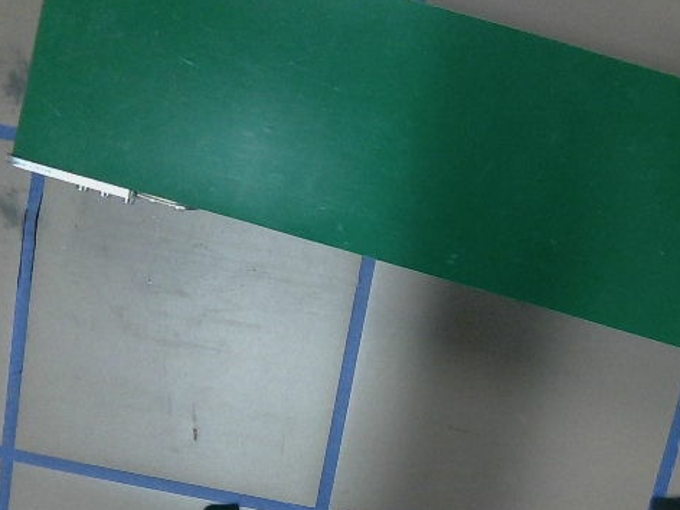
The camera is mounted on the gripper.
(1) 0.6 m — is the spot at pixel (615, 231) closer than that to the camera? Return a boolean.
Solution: True
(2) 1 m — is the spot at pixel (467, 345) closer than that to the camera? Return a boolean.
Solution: True
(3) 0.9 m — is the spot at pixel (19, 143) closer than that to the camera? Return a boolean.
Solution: True
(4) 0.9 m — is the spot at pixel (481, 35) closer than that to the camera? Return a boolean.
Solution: True
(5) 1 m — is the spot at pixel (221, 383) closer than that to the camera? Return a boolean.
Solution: True
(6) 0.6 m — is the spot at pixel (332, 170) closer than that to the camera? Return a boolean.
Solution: True
